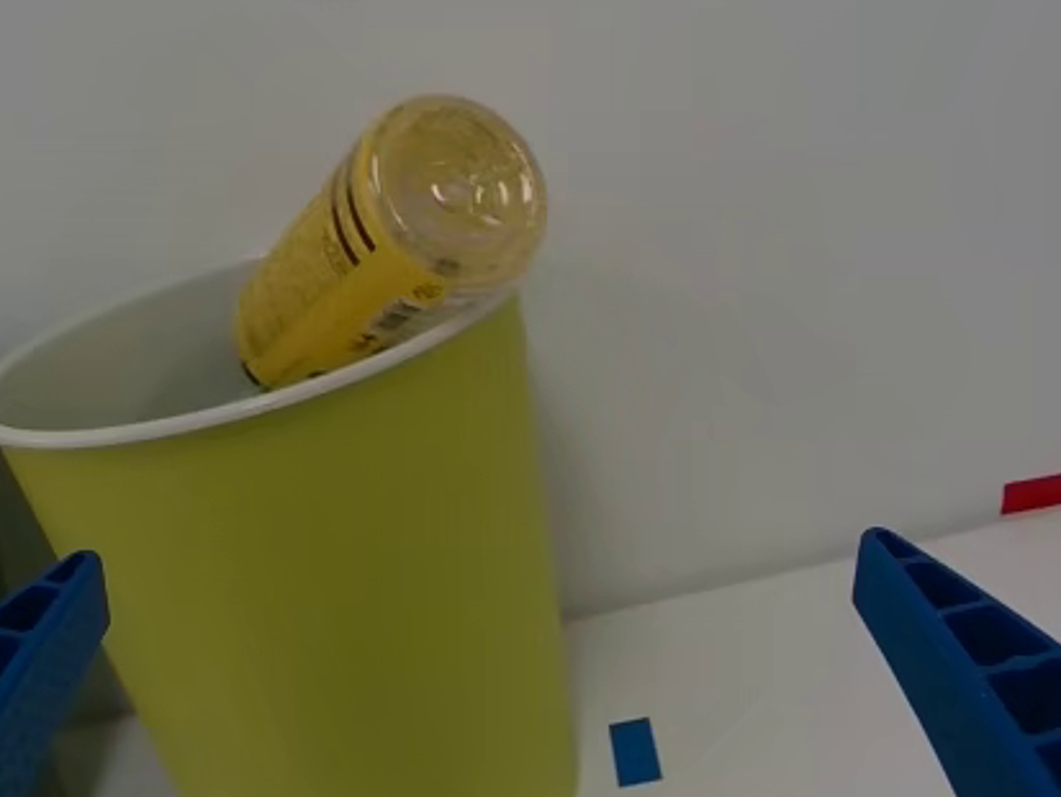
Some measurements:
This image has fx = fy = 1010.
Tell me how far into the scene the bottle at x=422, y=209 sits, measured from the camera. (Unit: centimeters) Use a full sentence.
The estimated depth of the bottle at x=422, y=209 from the camera is 29.2 cm.
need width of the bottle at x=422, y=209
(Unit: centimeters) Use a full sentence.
A gripper closing on the bottle at x=422, y=209 needs an opening of about 5.6 cm.
